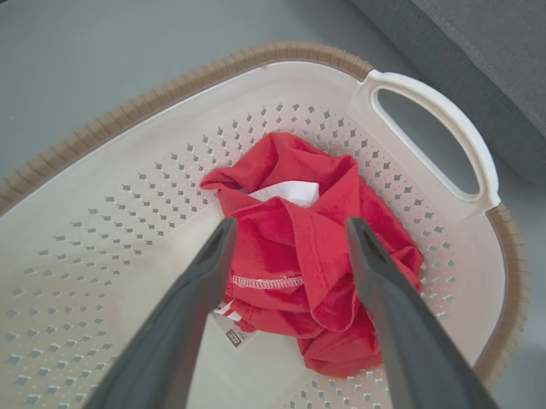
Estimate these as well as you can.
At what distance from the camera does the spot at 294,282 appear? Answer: 19.5 centimeters.
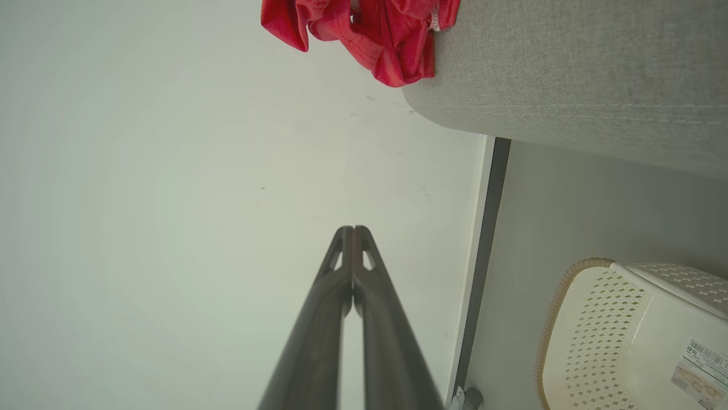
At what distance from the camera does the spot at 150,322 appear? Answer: 73.9 centimeters.
